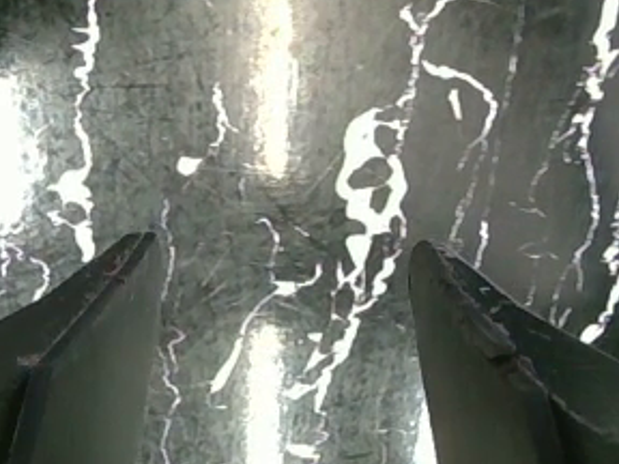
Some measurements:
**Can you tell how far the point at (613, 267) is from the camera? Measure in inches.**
13.9 inches

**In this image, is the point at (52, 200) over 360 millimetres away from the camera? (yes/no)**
No

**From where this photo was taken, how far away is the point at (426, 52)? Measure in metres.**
0.245 metres

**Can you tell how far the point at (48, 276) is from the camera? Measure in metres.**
0.213 metres

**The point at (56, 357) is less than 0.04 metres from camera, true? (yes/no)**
No

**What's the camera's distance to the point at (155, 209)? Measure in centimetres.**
22.1 centimetres

